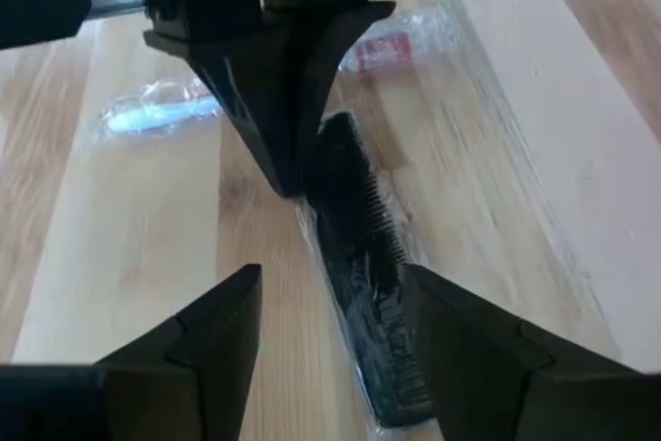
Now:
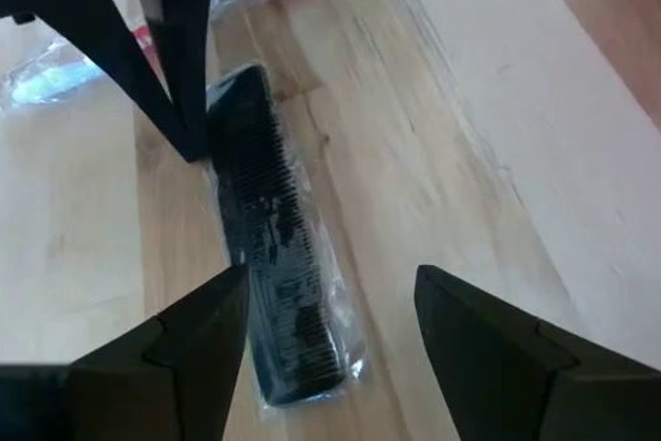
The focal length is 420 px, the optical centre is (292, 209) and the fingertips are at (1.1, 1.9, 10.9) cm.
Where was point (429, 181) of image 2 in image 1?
[509, 277]
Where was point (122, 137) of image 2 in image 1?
[207, 178]
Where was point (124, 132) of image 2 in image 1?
[210, 173]
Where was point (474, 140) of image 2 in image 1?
[555, 243]
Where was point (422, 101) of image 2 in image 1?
[506, 198]
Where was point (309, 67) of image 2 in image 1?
[396, 146]
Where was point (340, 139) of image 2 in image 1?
[422, 220]
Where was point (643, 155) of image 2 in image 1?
out of view
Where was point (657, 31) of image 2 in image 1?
out of view
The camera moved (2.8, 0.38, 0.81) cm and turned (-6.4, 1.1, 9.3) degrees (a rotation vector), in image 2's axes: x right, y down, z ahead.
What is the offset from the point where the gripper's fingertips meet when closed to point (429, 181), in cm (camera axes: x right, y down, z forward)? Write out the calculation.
Match in image 1: (509, 277)
Lens distortion: small
Without the rotation = (509, 277) rotated by (6.4, -1.1, -9.3) degrees = (502, 195)
Disparity in x = 502 - 429 = 73 px
Pixels from centre = 502 - 292 = 210 px
Depth = (focal length × move right - pixels from centre × move ahead) / disparity = (420 × 2.8 - 210 × 0.81) / 73 = (1176 - 170.1) / 73 = 1005.9 / 73 = 13.8 cm
Right of the camera = (x - centre x) × depth / focal length = (429 - 292) × 13.8 / 420 = 4.5 cm
Down from the camera = (y - centre y) × depth / focal length = (181 - 209) × 13.8 / 420 = -0.9 cm
Offset = (right, down, depth) - fingertips = (4.5, -0.9, 13.8) - (1.1, 1.9, 10.9) = (3.4, -2.8, 2.9) cm
Would closing now pinch that exact spot? no
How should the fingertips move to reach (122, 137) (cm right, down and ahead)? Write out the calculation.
Match in image 1: (207, 178)
Lens distortion: small
Without the rotation = (207, 178) rotated by (6.4, -1.1, -9.3) degrees = (190, 145)
Disparity in x = 190 - 122 = 68 px
Pixels from centre = 190 - 292 = -102 px
Depth = (focal length × move right - pixels from centre × move ahead) / disparity = (420 × 2.8 - (-102) × 0.81) / 68 = (1176 - (-82.62)) / 68 = 1258.62 / 68 = 18.5 cm
Right of the camera = (x - centre x) × depth / focal length = (122 - 292) × 18.5 / 420 = -7.5 cm
Down from the camera = (y - centre y) × depth / focal length = (137 - 209) × 18.5 / 420 = -3.2 cm
Offset = (right, down, depth) - fingertips = (-7.5, -3.2, 18.5) - (1.1, 1.9, 10.9) = (-8.6, -5.1, 7.6) cm
Would closing now pinch that exact spot? no
